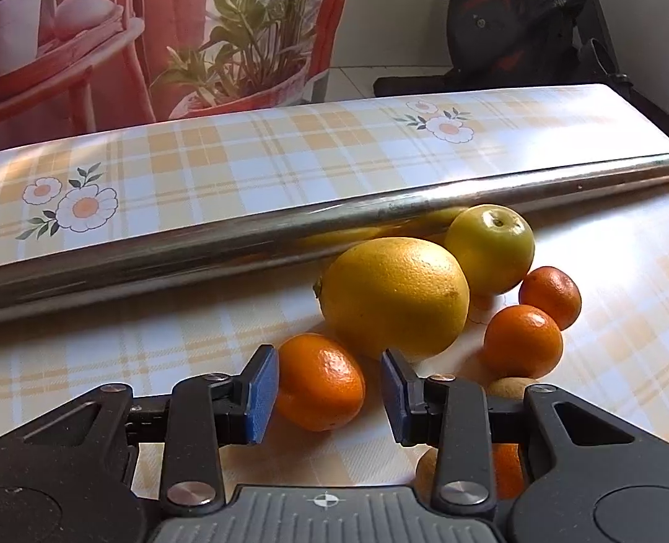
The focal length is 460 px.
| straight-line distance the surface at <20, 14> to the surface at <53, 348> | 385mm |
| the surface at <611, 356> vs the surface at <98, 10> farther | The surface at <98, 10> |
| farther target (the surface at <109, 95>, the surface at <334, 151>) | The surface at <109, 95> |
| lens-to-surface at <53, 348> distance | 184mm |
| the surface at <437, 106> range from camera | 370mm |
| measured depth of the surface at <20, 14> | 338mm |
